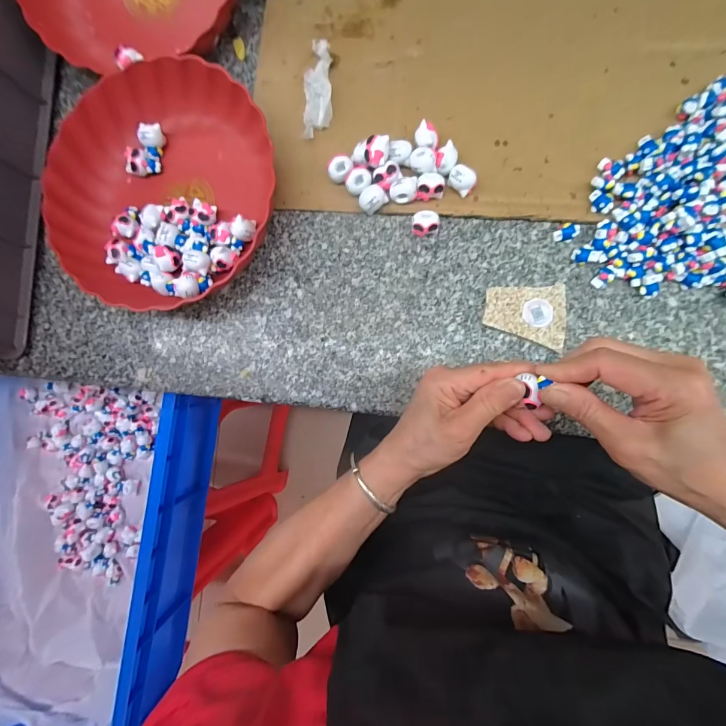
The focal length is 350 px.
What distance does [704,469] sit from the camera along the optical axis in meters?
0.19

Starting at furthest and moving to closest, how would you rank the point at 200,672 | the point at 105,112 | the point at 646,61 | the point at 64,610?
the point at 64,610
the point at 105,112
the point at 646,61
the point at 200,672

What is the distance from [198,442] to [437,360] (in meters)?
0.45

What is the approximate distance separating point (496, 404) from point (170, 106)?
1.470 ft

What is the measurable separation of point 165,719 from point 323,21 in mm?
596

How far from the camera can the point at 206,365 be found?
377 millimetres

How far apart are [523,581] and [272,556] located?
20.4cm

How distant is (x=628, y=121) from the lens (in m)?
0.32

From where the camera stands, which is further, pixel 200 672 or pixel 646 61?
pixel 646 61

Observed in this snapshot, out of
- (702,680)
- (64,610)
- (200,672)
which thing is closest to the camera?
(702,680)

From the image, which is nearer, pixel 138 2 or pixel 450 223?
pixel 450 223

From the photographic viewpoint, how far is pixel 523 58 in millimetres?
343

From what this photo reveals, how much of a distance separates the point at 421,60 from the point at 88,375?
19.22 inches

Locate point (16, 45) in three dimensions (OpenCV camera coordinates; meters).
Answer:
(-0.368, -0.337, 0.374)

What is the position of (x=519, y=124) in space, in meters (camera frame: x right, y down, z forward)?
(0.151, -0.230, 0.339)

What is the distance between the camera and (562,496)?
38.9 cm

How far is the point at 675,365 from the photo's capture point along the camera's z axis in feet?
0.65

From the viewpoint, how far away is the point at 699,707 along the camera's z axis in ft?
0.55

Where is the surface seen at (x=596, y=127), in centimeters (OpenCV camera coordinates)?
(21.9, -22.0, 33.0)

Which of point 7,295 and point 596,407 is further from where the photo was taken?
point 7,295

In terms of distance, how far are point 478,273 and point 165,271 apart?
1.030ft

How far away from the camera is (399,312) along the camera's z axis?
352mm

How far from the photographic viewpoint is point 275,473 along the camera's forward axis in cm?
101.6
